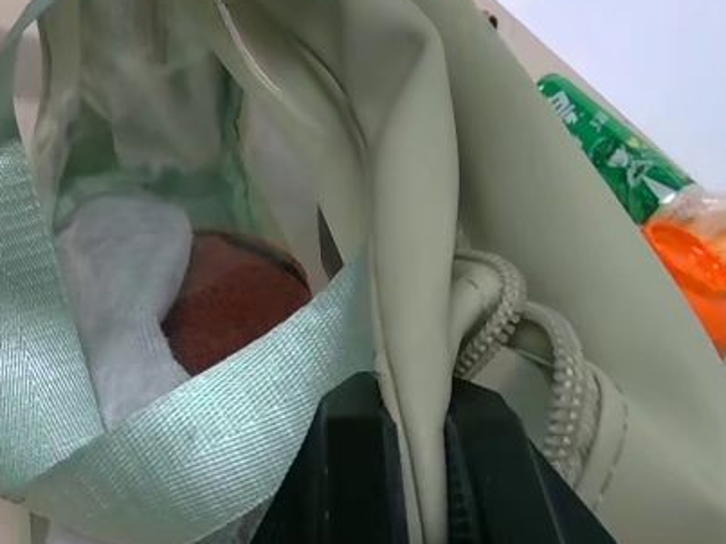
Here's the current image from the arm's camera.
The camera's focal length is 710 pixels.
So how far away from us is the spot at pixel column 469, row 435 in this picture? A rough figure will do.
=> Approximately 3 inches
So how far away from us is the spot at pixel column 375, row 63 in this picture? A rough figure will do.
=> Approximately 4 inches
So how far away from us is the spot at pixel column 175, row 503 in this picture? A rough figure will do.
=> Approximately 4 inches
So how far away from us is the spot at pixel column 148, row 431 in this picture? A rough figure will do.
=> Approximately 4 inches
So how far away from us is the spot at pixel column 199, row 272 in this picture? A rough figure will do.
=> Approximately 8 inches
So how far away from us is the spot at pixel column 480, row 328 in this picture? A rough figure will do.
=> Approximately 4 inches
